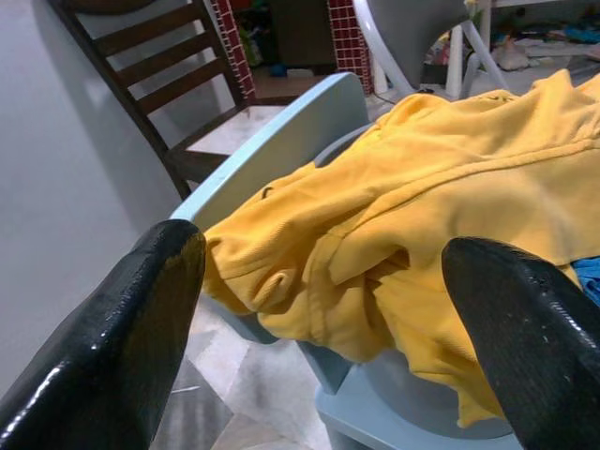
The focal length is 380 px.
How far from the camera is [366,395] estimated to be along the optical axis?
22.38 inches

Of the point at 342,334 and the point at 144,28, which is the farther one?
the point at 144,28

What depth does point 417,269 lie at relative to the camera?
0.246m

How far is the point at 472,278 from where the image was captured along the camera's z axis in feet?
0.298

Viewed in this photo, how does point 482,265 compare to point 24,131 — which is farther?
point 24,131

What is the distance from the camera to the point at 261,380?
37.32 inches

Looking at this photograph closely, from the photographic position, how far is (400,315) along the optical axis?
0.260 metres

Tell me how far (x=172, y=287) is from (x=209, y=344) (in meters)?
1.062

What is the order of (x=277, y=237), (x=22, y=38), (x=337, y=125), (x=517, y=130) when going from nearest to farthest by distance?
(x=277, y=237), (x=517, y=130), (x=337, y=125), (x=22, y=38)

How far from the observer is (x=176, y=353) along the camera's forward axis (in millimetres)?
83

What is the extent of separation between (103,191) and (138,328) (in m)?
1.136

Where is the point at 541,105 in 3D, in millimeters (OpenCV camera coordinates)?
(195, -97, 302)

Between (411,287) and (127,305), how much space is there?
0.218 m

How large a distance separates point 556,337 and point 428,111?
0.336m

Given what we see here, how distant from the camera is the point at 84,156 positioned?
100.3cm

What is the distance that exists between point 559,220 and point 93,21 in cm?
111.5

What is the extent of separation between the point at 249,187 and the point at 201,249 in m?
0.304

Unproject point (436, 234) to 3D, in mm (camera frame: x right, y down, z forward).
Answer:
(83, 6, 231)

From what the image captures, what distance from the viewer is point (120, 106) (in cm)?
104.9

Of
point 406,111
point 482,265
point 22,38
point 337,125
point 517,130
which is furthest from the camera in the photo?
point 22,38

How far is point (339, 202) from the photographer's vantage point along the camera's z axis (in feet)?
0.793

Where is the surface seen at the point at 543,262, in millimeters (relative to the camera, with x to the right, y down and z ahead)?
(48, 7, 75)

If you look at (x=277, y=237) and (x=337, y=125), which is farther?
(x=337, y=125)
